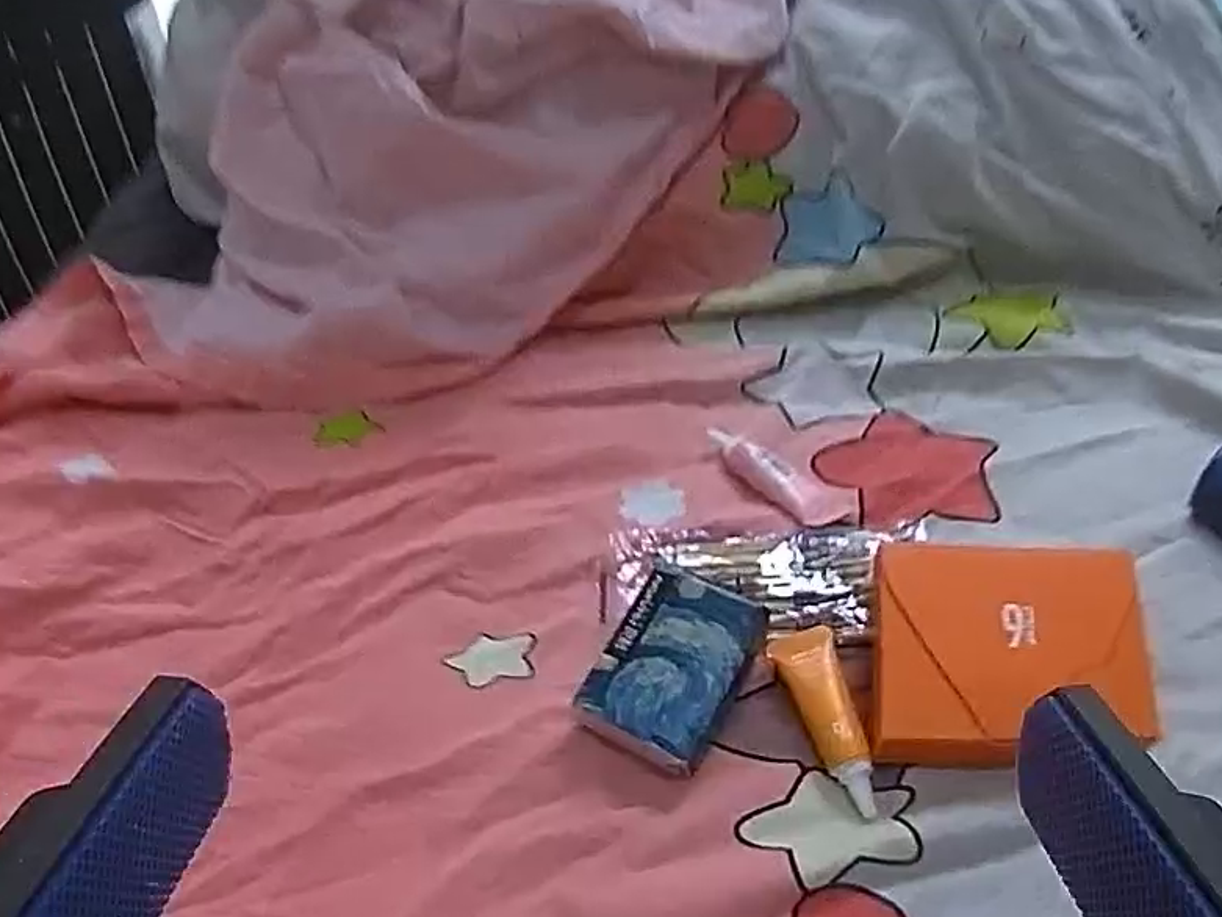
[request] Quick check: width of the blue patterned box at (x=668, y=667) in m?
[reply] 0.046
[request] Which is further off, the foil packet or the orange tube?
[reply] foil packet
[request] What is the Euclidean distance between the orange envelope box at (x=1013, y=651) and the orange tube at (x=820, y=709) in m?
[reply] 0.068
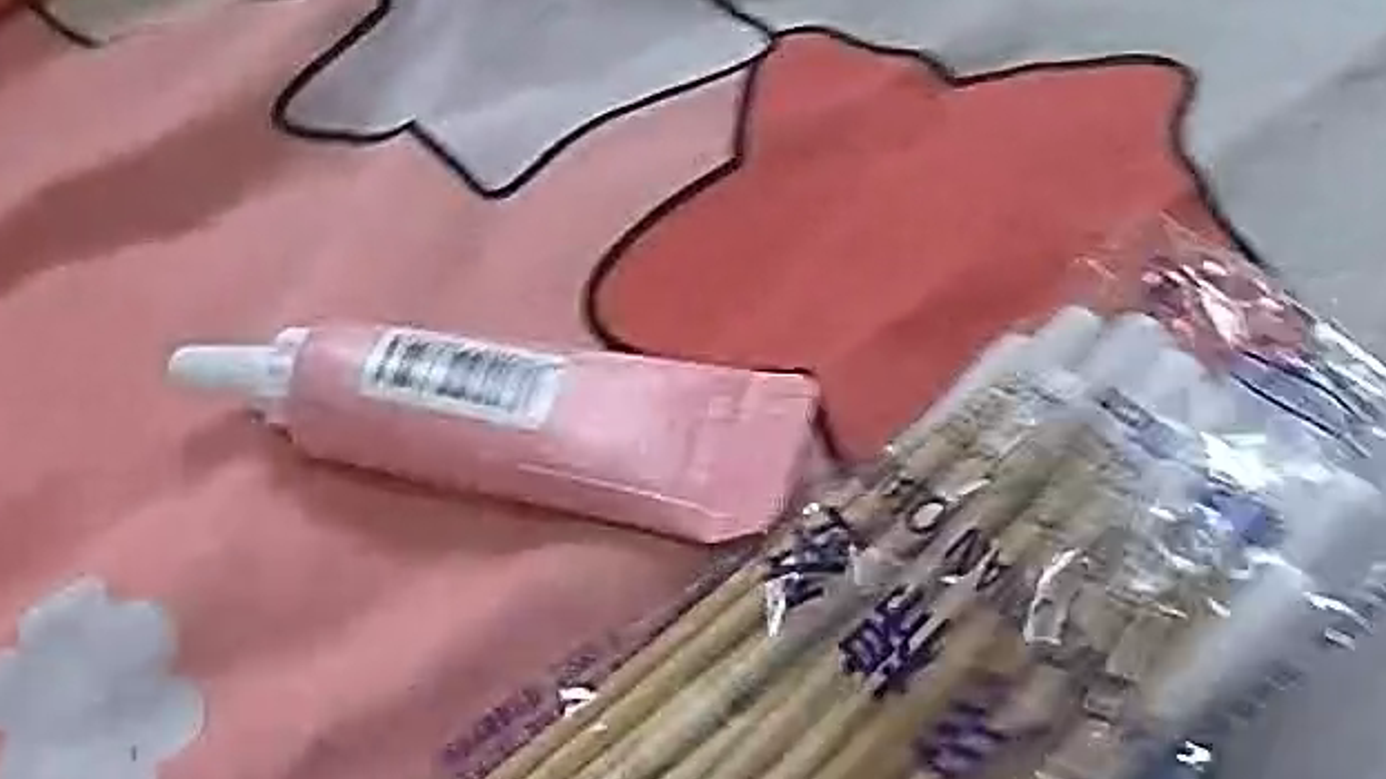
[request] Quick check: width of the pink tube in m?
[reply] 0.018
